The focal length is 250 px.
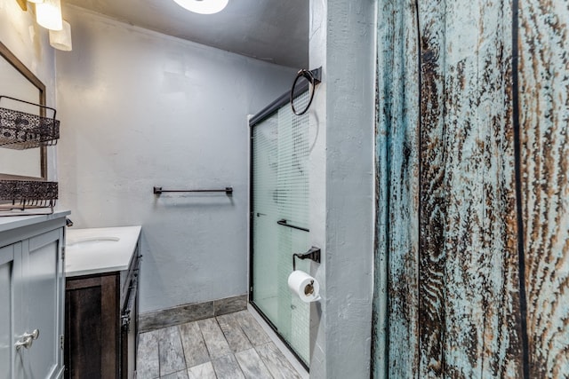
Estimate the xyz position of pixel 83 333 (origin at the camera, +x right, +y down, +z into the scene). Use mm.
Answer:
(-803, 574, 1007)

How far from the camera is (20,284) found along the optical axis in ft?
2.14

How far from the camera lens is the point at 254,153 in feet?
7.98

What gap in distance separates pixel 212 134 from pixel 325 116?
169 centimetres

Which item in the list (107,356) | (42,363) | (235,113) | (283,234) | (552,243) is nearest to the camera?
(552,243)

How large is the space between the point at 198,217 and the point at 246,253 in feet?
1.92

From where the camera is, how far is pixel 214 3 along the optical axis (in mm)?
1563

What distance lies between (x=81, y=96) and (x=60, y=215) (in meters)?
1.54

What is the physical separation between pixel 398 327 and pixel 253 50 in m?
2.46

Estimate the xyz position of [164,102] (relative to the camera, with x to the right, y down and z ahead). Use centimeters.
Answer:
(-103, -75, 218)

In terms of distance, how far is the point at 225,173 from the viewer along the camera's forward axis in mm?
2410

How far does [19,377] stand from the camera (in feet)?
2.11

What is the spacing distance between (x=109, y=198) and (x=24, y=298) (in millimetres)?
1508

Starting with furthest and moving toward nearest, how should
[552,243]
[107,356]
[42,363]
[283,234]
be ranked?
[283,234] > [107,356] > [42,363] > [552,243]

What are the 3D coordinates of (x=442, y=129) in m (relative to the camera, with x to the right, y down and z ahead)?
(0.44, -0.17, 0.71)

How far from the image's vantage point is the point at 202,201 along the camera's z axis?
232 centimetres

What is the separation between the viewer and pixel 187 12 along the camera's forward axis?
1891 mm

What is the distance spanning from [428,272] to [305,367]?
1257mm

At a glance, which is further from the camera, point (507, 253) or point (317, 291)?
point (317, 291)

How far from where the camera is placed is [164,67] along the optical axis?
2172 millimetres

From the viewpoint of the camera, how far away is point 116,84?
2.02 metres

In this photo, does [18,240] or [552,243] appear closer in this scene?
[552,243]
